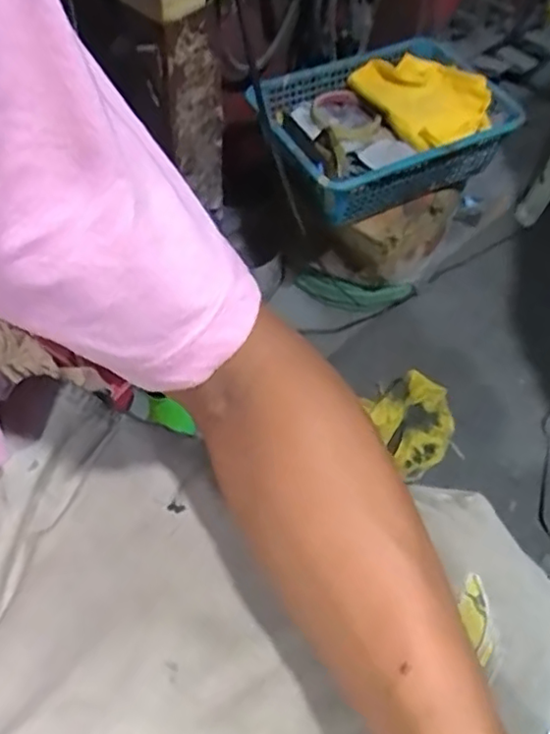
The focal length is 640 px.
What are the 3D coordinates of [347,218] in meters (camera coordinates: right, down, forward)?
(0.093, -0.190, 0.819)

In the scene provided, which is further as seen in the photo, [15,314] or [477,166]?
[477,166]

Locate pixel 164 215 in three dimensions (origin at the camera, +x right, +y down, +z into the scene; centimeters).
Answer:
(-4.2, -5.8, 24.5)

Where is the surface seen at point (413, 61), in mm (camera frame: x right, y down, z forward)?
(201, -441, 924)

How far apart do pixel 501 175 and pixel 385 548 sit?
3.869ft

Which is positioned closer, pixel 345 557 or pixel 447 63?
pixel 345 557

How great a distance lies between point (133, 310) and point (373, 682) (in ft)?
0.551

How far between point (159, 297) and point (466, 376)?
0.749 metres

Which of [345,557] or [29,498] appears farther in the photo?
[29,498]

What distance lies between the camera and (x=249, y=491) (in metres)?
0.288

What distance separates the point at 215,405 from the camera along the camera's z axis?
0.984 feet

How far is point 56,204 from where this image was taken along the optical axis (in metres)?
0.223

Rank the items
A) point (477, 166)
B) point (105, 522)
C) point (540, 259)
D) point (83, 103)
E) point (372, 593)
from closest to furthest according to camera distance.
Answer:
point (83, 103) < point (372, 593) < point (105, 522) < point (477, 166) < point (540, 259)

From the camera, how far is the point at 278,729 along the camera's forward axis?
281mm

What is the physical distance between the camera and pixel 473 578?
29.4 centimetres

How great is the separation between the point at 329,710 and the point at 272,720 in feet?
0.084

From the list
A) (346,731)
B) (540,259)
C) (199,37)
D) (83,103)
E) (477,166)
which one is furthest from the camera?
(540,259)

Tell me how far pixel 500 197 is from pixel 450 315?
16.90 inches

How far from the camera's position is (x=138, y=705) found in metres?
0.286

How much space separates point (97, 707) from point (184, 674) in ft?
0.131

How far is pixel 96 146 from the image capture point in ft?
0.718

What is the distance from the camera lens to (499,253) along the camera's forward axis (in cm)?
103.3

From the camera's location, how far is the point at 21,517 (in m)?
0.353
